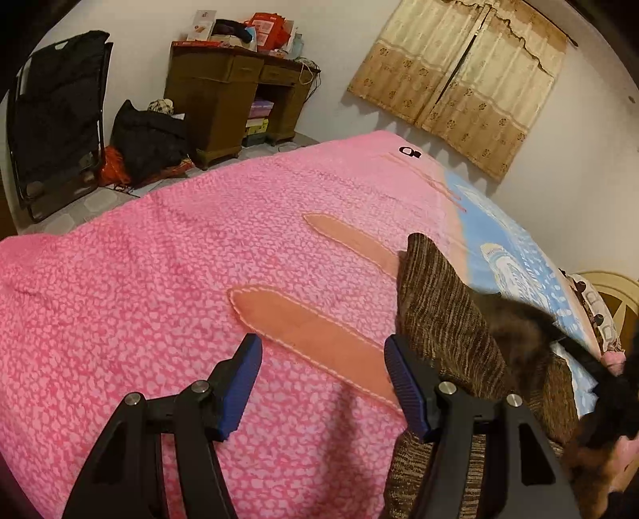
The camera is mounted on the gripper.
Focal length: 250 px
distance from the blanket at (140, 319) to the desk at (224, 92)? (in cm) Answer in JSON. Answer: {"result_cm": 131.8}
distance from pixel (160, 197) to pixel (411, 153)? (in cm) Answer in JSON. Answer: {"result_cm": 85.8}
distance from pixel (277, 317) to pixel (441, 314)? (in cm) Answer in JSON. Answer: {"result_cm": 13.2}
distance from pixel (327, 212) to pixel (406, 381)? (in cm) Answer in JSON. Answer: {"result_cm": 18.8}
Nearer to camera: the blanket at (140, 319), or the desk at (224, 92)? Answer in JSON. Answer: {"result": "blanket"}
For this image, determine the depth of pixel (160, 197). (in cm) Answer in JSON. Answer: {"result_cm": 17.4}
